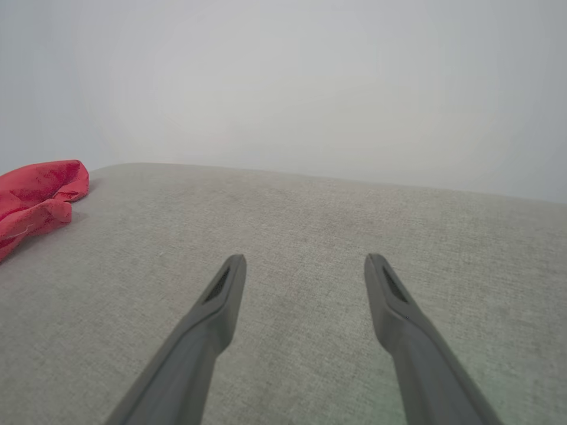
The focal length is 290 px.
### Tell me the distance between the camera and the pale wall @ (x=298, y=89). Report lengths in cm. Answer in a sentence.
The pale wall @ (x=298, y=89) lies at roughly 41.5 cm from the camera.

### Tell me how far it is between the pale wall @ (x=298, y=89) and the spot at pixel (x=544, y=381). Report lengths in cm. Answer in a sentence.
The distance separating the pale wall @ (x=298, y=89) and the spot at pixel (x=544, y=381) is roughly 40.0 cm.

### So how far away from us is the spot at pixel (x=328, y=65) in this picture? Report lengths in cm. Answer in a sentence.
Judging by eye, the spot at pixel (x=328, y=65) is 37.9 cm from the camera.

